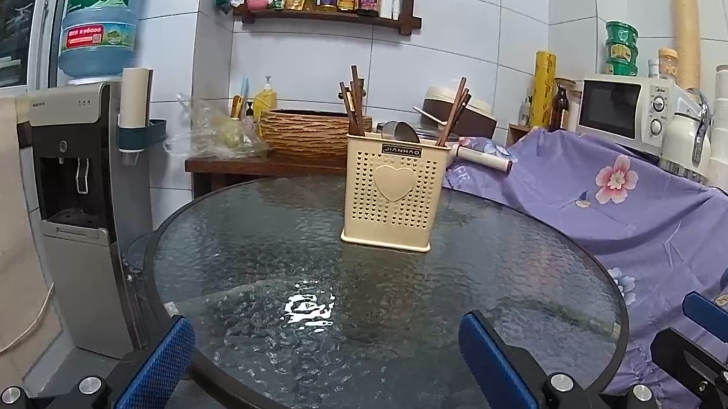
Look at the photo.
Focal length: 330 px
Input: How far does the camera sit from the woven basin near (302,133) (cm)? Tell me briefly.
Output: Somewhere near 96.7cm.
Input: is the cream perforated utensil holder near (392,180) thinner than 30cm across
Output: yes
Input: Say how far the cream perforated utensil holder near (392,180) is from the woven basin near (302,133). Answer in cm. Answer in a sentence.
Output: That's roughly 58.8cm.
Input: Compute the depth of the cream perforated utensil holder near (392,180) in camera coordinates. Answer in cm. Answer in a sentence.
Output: Its depth is about 44.1cm.
